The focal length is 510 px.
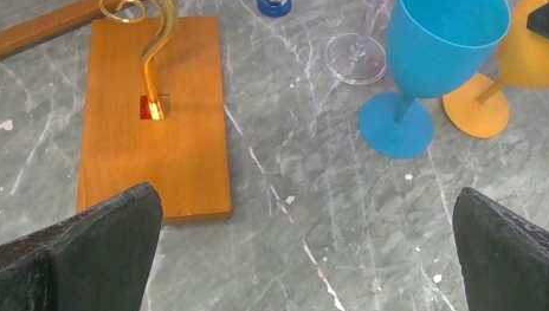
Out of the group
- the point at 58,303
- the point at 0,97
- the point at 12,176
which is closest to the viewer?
the point at 58,303

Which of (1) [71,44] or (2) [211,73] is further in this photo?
(1) [71,44]

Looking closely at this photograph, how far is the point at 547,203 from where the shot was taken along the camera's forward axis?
1.495 feet

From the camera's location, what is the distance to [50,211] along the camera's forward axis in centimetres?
43.6

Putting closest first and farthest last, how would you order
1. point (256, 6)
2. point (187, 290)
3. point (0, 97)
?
point (187, 290) → point (0, 97) → point (256, 6)

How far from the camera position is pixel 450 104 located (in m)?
0.494

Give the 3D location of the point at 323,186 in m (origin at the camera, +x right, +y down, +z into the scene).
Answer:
(0.045, 0.027, 0.456)

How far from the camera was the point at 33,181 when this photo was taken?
17.63 inches

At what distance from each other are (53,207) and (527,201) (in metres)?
0.414

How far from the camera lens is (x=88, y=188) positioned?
425 millimetres

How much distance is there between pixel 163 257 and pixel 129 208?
0.304 m

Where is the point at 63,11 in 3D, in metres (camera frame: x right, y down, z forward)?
(-0.205, -0.142, 0.515)

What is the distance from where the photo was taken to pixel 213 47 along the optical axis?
1.633ft

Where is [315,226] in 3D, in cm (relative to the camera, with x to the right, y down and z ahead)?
(3.6, 6.0, 43.8)

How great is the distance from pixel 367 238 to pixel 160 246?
17.1 centimetres

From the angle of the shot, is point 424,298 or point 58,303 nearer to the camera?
point 58,303

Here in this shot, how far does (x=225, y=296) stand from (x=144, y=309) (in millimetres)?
60

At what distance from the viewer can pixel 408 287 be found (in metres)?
0.416

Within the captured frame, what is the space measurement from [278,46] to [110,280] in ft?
1.421

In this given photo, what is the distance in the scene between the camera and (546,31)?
1.113ft

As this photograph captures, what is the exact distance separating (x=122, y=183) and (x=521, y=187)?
357 mm

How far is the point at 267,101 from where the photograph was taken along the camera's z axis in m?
0.495
